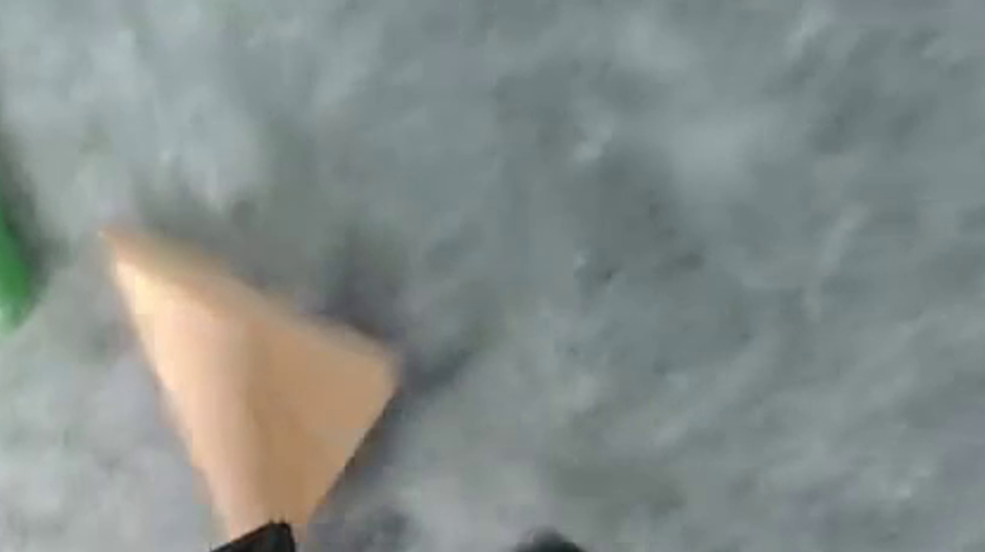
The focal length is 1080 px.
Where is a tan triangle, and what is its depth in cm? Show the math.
Pixel: (279, 391)
Edge pixels: (164, 396), (328, 324)
Span in the image = √((328 − 164)² + (396 − 324)²) = 179 px
Actual span ≈ 1.9 cm
Distance = focal length × actual span / span in the image = 1080 × 1.9 / 179 = 11.5 cm
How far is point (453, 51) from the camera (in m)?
0.106
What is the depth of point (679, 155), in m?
0.109
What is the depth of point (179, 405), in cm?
11.8
